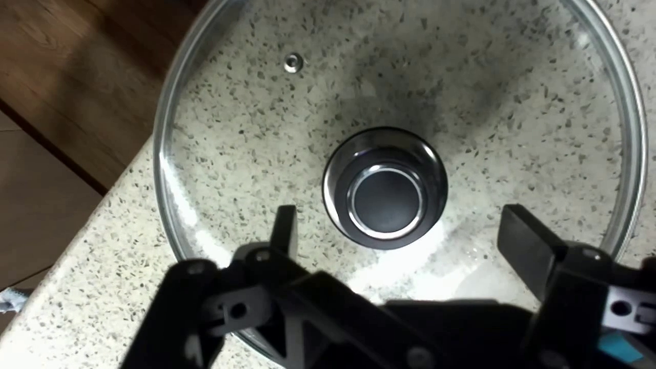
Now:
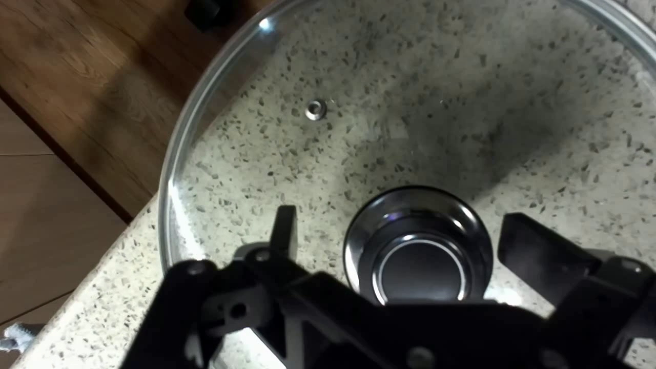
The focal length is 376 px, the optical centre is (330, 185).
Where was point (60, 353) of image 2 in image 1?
[59, 304]
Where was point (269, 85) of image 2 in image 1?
[235, 50]
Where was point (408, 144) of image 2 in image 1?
[362, 100]
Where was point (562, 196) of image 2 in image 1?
[492, 141]
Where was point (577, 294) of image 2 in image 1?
on the gripper
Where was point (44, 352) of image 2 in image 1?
[44, 303]
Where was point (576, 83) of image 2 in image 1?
[503, 42]
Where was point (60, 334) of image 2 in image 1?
[57, 287]
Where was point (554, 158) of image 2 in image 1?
[485, 109]
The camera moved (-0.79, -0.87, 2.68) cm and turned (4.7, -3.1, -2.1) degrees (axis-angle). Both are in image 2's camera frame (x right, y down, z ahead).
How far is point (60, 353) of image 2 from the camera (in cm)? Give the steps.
Same point in image 1: (59, 304)
Lens distortion: small
Corrected for the turn = (59, 304) rotated by (-4.7, 3.1, 2.1) degrees = (77, 324)
Shift in y = 324 - 353 = -29 px
Pixels from centre = 324 - 185 = 139 px
Depth = (focal length * move down - pixels from centre * move ahead) / shift = (376 * (-0.87) - 139 * 2.68) / (-29) = (-327.12 - 372.52) / (-29) = -699.64 / (-29) = 24.1 cm
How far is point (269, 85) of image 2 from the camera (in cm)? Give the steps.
Same point in image 1: (235, 50)
Lens distortion: small
Corrected for the turn = (235, 50) rotated by (-4.7, 3.1, 2.1) degrees = (263, 82)
Shift in x = 263 - 269 = -6 px, too small to triangulate
Estimated depth ~ 19.2 cm
